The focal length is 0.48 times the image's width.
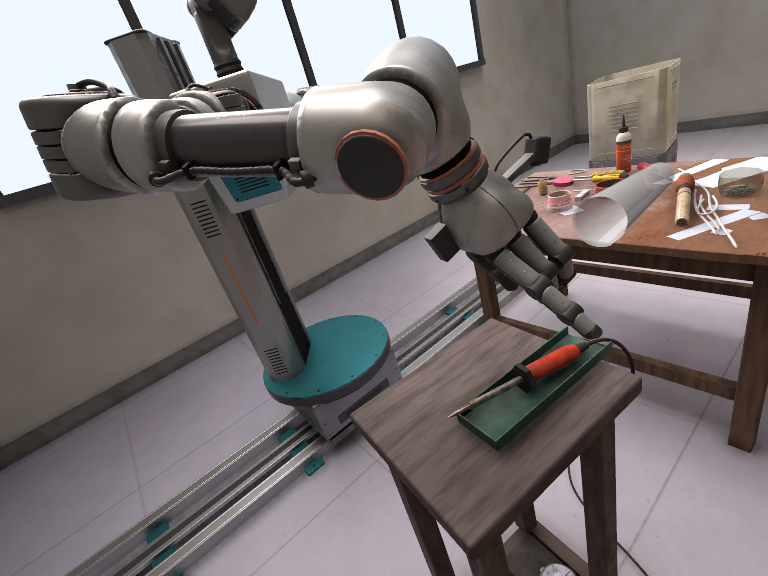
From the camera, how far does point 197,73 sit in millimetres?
1797

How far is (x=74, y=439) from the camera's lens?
1.67 meters

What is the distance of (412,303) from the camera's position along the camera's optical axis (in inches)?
75.62

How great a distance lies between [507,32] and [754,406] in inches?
127.25

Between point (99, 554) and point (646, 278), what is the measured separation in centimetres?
188.0

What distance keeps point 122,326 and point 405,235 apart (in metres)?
1.79

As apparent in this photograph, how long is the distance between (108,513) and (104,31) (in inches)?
72.38

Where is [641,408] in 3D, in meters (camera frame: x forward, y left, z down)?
(1.044, -0.706, 0.331)

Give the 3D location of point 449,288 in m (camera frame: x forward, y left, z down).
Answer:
(1.953, -0.336, 0.003)

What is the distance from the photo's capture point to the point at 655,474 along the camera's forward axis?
2.898 feet

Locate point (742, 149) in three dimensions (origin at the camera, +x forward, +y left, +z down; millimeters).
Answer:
(2545, -2397, -926)

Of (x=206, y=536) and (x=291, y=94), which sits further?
(x=291, y=94)

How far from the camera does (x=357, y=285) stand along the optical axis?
7.567ft

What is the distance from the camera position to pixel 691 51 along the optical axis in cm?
300.4

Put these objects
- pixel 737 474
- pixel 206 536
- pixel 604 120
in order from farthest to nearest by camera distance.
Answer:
pixel 604 120 > pixel 206 536 > pixel 737 474

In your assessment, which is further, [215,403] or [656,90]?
[656,90]

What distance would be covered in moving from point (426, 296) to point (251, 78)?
1348 millimetres

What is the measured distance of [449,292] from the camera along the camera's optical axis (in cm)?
191.6

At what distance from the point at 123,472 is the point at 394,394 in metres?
1.39

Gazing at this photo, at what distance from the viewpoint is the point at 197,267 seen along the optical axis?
77.13 inches

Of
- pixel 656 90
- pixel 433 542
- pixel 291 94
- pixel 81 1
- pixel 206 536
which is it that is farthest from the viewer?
pixel 656 90

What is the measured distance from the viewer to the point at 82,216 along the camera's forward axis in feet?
5.38
